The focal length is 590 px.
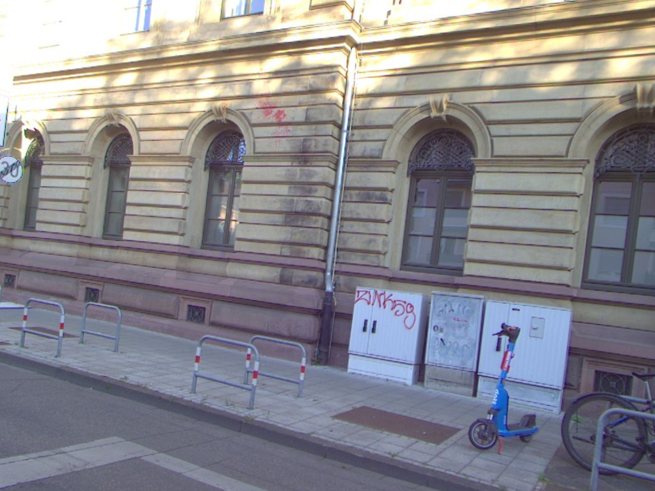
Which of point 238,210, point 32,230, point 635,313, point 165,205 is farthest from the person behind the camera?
point 32,230

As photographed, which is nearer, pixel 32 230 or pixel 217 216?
pixel 217 216

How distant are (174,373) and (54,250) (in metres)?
7.59

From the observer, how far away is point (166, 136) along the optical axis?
12584 mm

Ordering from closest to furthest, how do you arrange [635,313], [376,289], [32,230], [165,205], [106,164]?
[635,313]
[376,289]
[165,205]
[106,164]
[32,230]

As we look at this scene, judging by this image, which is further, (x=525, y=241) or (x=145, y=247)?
(x=145, y=247)

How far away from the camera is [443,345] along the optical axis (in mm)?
8939

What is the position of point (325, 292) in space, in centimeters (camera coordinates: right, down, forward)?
(-4, 83, 1068)

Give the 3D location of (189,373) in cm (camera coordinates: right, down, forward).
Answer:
(-191, 171, 795)

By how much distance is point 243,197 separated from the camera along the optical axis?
11363mm

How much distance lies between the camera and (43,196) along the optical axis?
14.2 m

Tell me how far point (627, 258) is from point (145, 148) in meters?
9.50

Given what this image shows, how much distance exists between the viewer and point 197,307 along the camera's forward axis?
1158 centimetres

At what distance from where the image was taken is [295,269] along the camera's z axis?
10671 millimetres

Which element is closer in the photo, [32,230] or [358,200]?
[358,200]

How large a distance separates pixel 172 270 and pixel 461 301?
6087 mm

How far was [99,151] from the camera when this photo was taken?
13.9 m

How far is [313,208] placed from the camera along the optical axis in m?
10.6

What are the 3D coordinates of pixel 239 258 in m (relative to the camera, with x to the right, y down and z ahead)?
(-1.69, 0.26, 11.20)

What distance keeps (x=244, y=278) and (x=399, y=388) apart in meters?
3.84

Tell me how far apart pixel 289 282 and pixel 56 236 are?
6.68 meters

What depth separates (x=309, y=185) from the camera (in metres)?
10.7

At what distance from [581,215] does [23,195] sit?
532 inches
